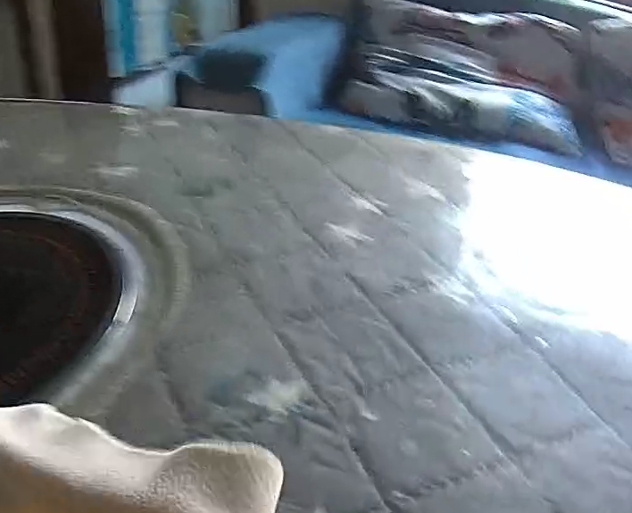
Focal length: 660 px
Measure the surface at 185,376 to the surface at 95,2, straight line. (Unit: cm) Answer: 260.6
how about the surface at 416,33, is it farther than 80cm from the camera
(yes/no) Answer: yes
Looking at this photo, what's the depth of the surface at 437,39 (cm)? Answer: 174.7
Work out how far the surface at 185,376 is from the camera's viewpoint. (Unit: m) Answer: 0.262
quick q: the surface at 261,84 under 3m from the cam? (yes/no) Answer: yes
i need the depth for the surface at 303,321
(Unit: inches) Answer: 11.8
